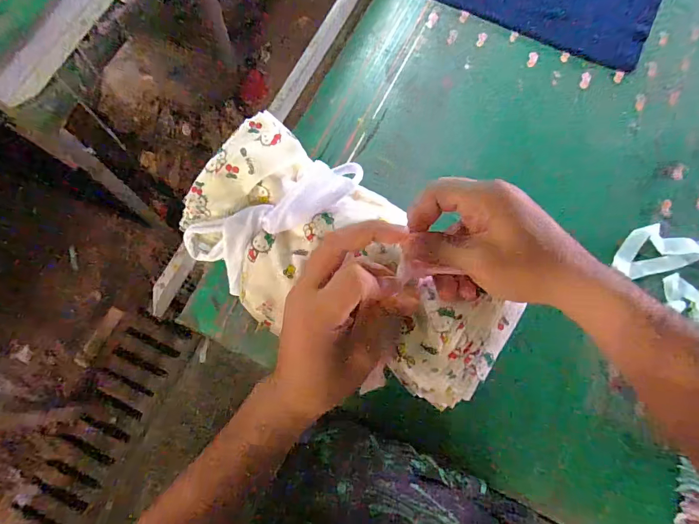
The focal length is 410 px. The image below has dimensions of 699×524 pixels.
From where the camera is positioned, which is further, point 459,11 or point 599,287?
point 459,11

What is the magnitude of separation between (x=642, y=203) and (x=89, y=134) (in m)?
1.096

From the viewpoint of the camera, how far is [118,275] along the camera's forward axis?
116.7 centimetres

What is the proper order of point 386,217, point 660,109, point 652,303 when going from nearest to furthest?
point 652,303 < point 386,217 < point 660,109

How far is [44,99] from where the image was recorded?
77.3 centimetres

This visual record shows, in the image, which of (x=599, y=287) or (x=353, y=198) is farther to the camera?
(x=353, y=198)

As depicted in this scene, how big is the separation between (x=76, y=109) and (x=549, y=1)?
3.137 feet

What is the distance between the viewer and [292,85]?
0.747m

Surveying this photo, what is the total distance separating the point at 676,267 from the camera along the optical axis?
2.088ft

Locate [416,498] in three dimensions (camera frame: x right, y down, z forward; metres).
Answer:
(0.067, 0.234, 0.404)

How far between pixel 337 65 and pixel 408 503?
710 mm

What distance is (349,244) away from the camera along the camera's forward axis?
0.277 metres

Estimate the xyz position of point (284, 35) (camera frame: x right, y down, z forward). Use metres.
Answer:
(-0.224, -0.778, 1.400)

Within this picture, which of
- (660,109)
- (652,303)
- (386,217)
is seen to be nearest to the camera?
(652,303)

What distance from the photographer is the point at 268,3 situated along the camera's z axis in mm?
1327

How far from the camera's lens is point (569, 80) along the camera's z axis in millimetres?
732

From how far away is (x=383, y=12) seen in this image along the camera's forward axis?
0.782 m

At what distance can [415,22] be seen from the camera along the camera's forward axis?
0.768 metres

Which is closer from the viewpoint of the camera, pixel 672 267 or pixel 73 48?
pixel 672 267

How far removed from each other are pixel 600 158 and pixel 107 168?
1054 millimetres

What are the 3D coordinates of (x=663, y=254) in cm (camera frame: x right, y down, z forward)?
(49.6, -1.2, 64.6)

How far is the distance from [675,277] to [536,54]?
45.0cm

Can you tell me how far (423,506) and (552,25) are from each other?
831mm
